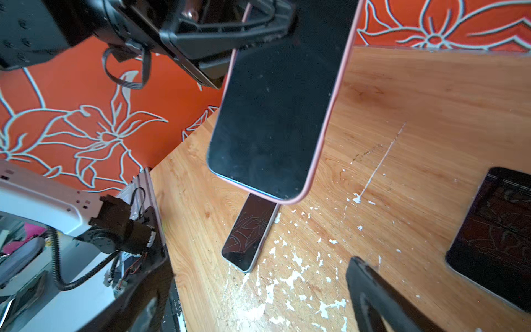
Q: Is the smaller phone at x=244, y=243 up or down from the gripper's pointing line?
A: down
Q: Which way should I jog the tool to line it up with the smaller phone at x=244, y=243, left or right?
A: left
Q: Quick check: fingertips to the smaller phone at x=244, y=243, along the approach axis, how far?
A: 7.1 in
